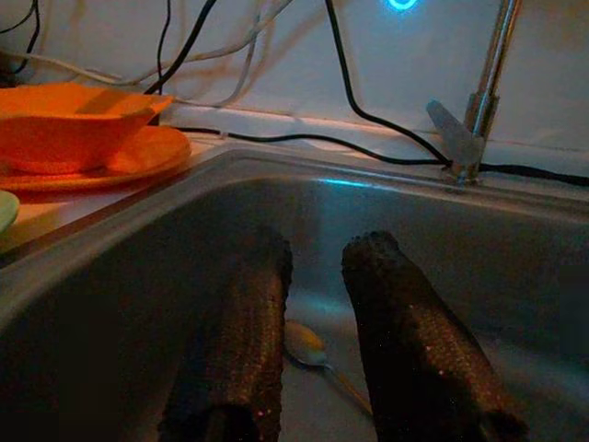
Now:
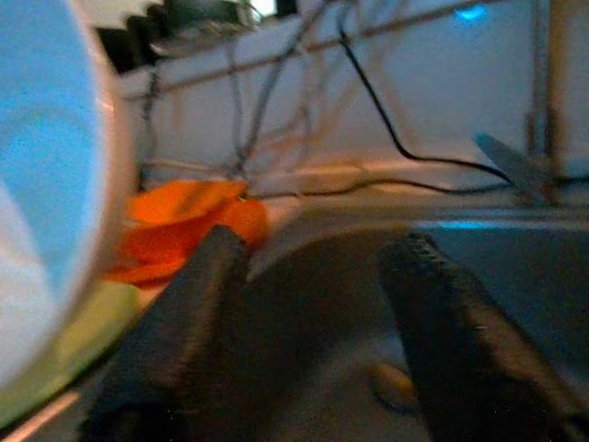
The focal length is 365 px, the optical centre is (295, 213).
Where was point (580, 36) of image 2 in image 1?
[525, 33]
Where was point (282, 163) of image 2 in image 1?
[208, 95]
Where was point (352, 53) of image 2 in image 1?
out of view
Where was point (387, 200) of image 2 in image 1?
[321, 155]
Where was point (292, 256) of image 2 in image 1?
[217, 192]
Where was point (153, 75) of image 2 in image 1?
out of view
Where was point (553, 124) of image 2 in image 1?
[491, 108]
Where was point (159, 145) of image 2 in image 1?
[48, 39]
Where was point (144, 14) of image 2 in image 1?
out of view
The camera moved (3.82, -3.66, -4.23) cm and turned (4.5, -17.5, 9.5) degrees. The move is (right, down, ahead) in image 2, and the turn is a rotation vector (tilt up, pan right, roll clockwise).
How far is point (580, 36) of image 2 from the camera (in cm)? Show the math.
Same point in image 1: (525, 33)
Lens distortion: small
Corrected for the turn = (525, 33) rotated by (-4.5, 17.5, -9.5) degrees = (663, -30)
Shift in x = 663 - 580 = 83 px
Pixels from centre = 663 - 295 = 368 px
Depth = (focal length * move right - pixels from centre * move ahead) / shift = (365 * 3.82 - 368 * (-4.23)) / 83 = (1394.3 - (-1556.64)) / 83 = 2950.94 / 83 = 35.6 cm
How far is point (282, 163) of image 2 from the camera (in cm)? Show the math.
Same point in image 1: (208, 95)
Lens distortion: small
Corrected for the turn = (208, 95) rotated by (-4.5, 17.5, -9.5) degrees = (306, 135)
Shift in y = 135 - 163 = -28 px
Pixels from centre = 135 - 213 = -78 px
Depth = (focal length * move down - pixels from centre * move ahead) / shift = (365 * (-3.66) - (-78) * (-4.23)) / (-28) = (-1335.9 - 329.94) / (-28) = -1665.84 / (-28) = 59.5 cm
